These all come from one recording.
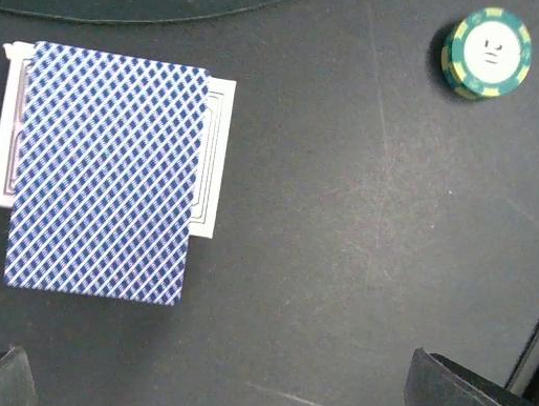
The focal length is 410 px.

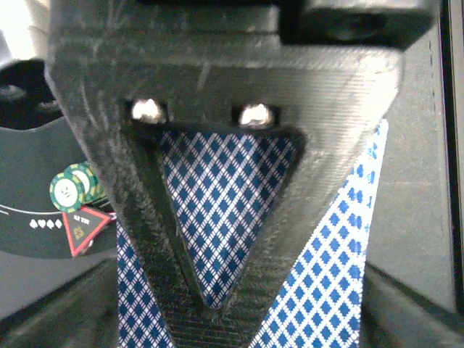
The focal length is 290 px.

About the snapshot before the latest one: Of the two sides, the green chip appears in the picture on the right.
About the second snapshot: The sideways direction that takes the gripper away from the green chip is right.
